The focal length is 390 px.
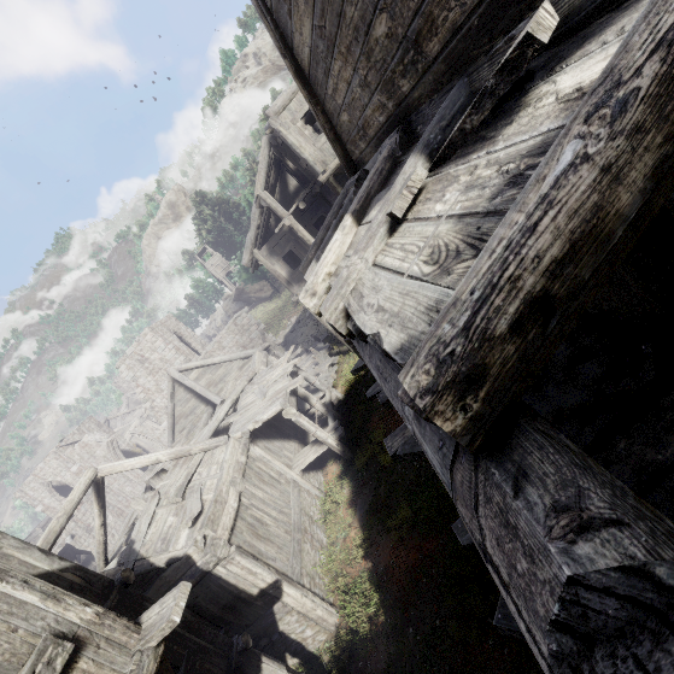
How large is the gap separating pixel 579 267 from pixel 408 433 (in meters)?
5.07

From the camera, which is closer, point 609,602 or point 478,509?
point 609,602

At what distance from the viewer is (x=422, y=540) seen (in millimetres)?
9286

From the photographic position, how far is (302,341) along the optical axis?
31.4m

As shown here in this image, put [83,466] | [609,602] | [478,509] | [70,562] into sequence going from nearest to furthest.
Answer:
[609,602] < [478,509] < [70,562] < [83,466]

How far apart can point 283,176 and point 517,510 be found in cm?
2504

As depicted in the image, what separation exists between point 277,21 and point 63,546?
36004 mm

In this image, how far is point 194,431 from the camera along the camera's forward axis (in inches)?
843

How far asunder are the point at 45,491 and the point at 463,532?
39.7 metres

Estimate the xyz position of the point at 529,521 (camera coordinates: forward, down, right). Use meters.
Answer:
(1.13, 0.54, 0.56)

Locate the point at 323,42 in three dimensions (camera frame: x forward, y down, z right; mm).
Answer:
(4950, -3733, -174)

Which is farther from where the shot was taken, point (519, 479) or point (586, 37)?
point (586, 37)

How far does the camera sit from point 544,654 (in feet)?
3.36

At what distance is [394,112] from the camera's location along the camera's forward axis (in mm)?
5082

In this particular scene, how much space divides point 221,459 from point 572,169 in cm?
1384

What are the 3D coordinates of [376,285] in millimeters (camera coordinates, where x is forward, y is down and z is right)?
(2822, -376, 286)

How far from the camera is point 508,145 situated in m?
2.15

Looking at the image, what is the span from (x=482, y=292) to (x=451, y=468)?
77 centimetres

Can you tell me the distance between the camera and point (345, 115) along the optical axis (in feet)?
21.5

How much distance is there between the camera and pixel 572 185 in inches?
50.5

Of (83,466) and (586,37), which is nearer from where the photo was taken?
(586,37)

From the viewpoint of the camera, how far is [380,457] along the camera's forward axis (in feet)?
44.1

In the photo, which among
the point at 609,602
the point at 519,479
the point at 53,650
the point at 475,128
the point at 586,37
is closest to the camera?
the point at 609,602
